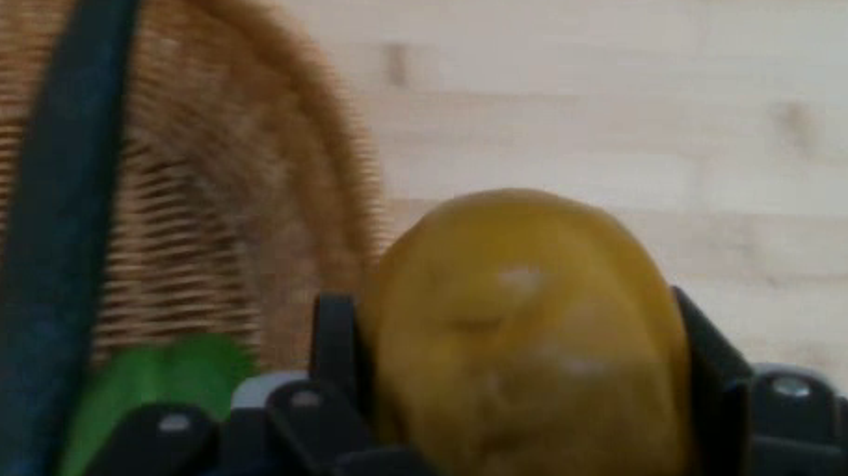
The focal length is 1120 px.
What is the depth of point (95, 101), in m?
0.36
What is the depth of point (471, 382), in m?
0.15
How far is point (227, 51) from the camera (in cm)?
40.4
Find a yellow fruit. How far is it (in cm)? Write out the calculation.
Pixel: (523, 335)
Edge pixels: (374, 369), (686, 348)
Size in pixels = sqrt((686 - 374)^2 + (369 - 348)^2) = 313 px
Physical size: about 4.3 cm
Depth = focal length * physical size / size in pixels = 1120 * 4.3 / 313 = 15.4 cm
